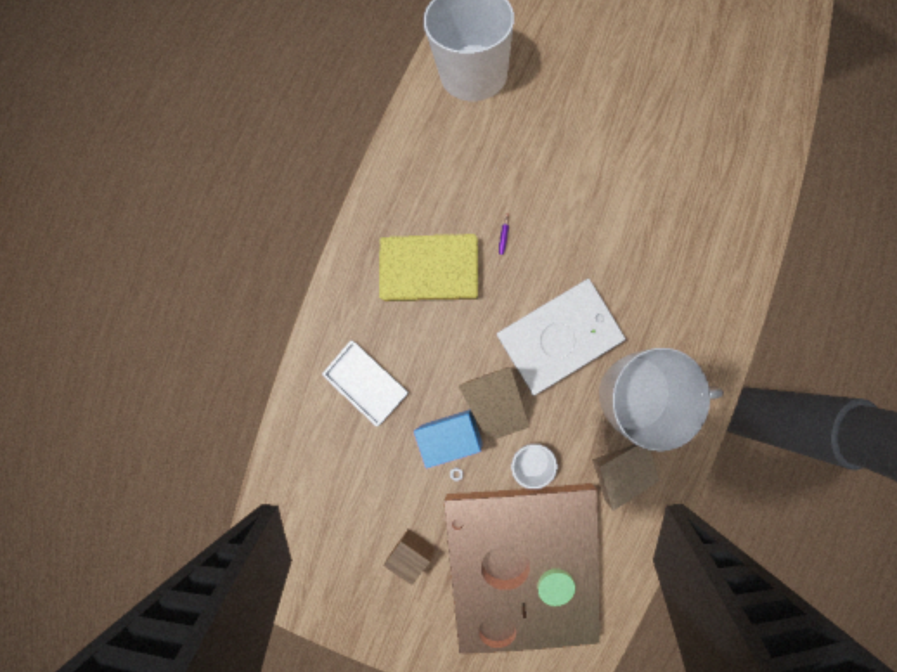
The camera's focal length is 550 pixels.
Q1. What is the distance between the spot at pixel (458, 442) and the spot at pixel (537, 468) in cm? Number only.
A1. 10.9

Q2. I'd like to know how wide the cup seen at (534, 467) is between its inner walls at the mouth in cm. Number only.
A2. 4.2

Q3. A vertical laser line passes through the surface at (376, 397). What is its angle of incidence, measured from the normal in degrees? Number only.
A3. 0

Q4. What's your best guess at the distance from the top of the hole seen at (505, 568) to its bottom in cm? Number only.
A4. 3.0

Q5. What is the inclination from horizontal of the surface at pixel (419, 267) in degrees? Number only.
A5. 0

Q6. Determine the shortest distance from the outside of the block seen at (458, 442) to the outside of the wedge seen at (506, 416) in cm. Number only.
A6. 0.6

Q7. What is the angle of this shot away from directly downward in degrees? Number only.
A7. 6

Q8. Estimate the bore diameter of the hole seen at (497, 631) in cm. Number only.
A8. 4.3

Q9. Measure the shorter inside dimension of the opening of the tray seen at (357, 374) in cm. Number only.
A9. 4.6

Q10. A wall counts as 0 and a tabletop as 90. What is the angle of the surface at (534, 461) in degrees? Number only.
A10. 90

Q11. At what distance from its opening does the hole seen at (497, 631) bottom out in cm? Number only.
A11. 1.6

